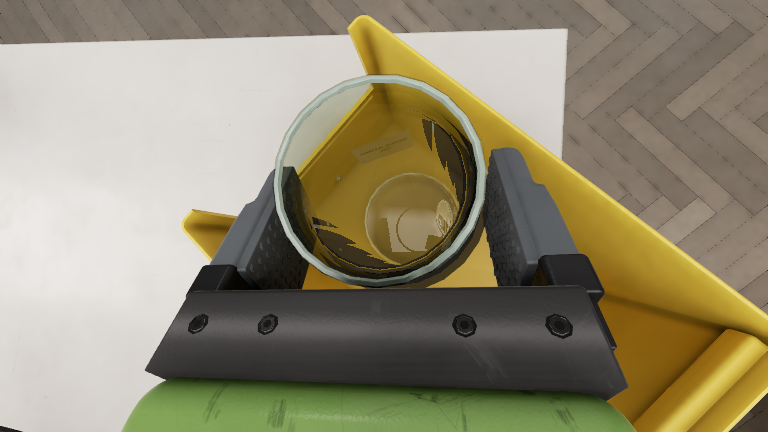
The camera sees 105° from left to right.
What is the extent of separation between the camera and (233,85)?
1.004 ft

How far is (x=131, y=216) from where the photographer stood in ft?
1.023

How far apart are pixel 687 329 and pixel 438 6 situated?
1.424 metres

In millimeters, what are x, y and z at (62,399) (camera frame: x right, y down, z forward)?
(-333, 190, 305)

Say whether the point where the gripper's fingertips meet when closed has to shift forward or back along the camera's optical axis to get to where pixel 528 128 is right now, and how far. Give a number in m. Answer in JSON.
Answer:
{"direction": "forward", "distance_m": 0.123}

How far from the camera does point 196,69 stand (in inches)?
12.41

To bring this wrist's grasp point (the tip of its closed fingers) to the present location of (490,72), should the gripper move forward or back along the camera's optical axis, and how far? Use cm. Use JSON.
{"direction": "forward", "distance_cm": 13.2}

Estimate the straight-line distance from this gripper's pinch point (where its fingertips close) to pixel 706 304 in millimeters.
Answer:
150

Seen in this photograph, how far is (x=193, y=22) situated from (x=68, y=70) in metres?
1.433

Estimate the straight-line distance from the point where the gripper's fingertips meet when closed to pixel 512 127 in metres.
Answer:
0.062

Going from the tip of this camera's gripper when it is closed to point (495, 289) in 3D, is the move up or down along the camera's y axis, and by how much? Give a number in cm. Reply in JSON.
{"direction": "down", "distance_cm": 2.7}

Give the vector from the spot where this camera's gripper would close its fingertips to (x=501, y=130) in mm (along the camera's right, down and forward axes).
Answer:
(52, -30, 10)

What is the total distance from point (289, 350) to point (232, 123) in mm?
302

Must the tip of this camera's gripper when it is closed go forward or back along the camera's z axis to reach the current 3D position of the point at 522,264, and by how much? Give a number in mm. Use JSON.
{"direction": "back", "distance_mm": 51}

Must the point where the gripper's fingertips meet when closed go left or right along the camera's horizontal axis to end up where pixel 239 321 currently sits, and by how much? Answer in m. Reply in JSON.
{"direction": "left", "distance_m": 0.038}

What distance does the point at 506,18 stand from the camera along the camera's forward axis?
3.857ft

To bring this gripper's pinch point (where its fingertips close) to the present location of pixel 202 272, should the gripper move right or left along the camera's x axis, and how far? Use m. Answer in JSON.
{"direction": "left", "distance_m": 0.058}

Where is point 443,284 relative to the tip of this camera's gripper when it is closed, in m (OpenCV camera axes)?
(0.046, 0.068, 0.118)

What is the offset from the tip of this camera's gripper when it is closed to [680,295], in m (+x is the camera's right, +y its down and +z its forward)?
(0.140, 0.049, 0.013)

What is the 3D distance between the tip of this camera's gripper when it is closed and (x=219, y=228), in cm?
11.8
